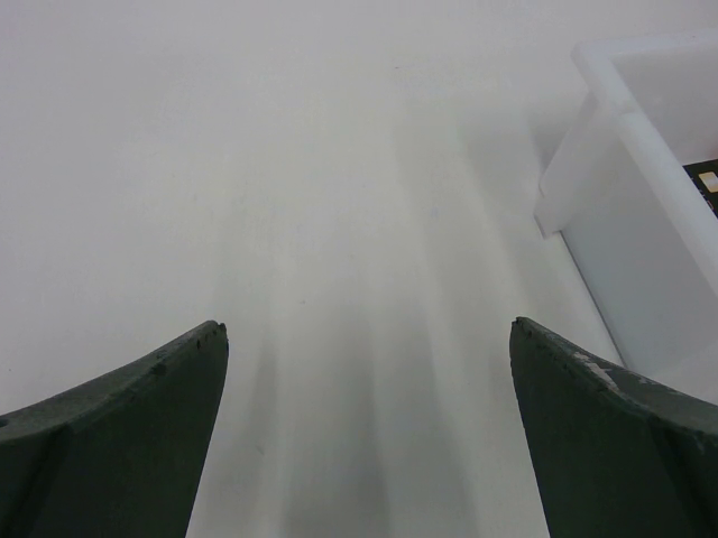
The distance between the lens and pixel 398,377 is twenty centimetres.
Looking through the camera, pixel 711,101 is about twenty-one centimetres away.
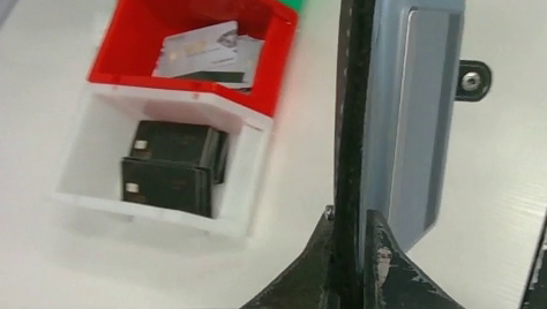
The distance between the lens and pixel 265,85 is fifty centimetres.
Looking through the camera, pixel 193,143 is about fifty-three centimetres away.
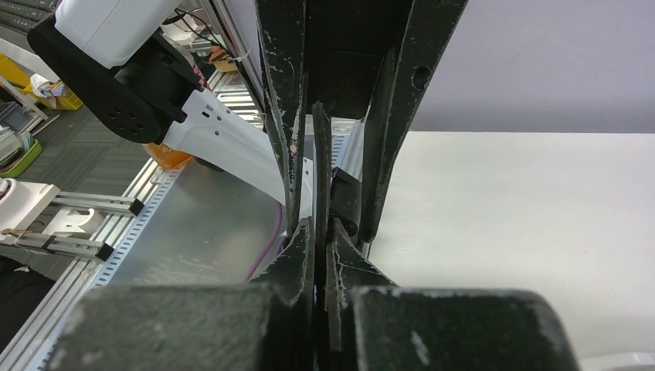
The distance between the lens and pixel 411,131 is sixty-seven centimetres.
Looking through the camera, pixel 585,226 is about forty-seven centimetres away.
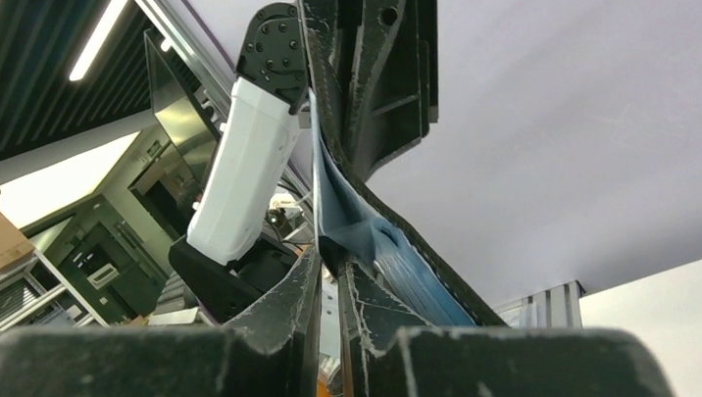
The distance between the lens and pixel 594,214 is sixty-one centimetres.
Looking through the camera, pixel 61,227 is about four hundred nine centimetres away.
